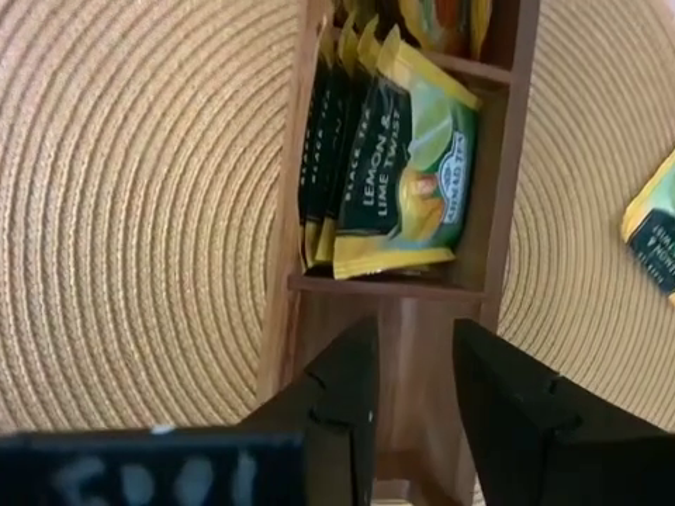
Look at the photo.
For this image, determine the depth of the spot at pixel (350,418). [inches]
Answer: about 2.4 in
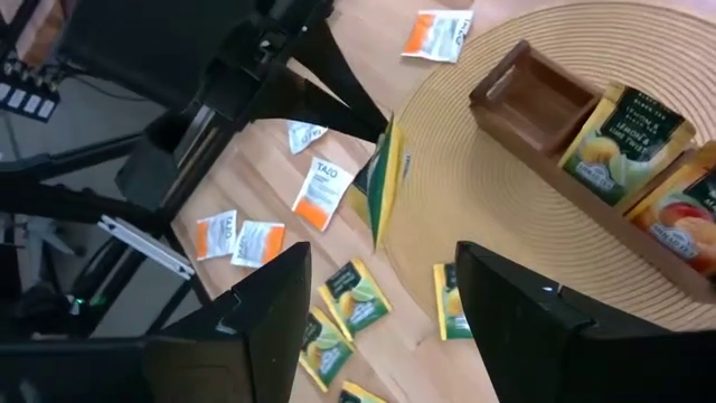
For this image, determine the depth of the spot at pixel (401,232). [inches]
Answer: about 16.4 in
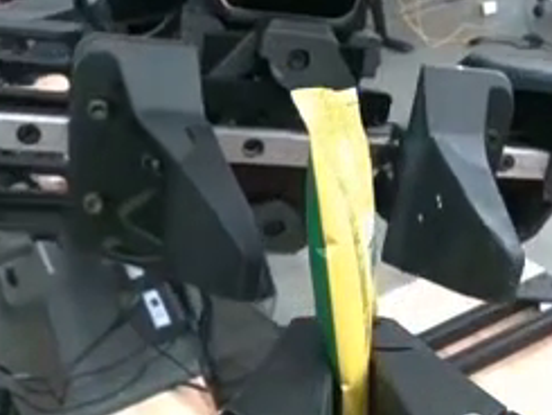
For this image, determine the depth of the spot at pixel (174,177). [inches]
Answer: about 6.2 in
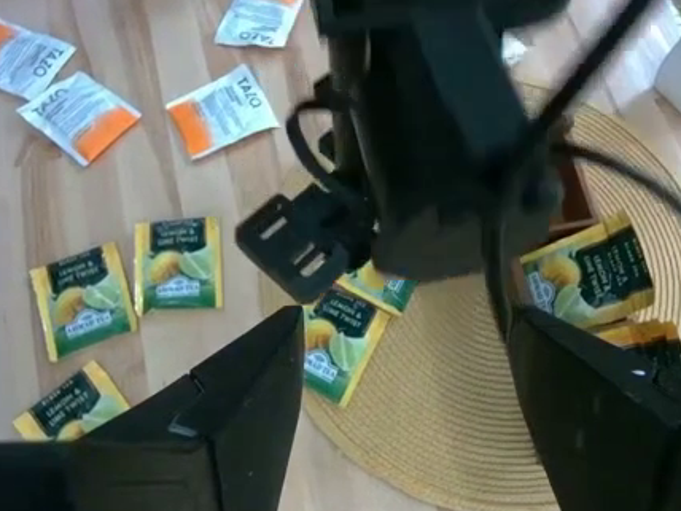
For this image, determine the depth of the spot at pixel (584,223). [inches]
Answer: about 14.4 in
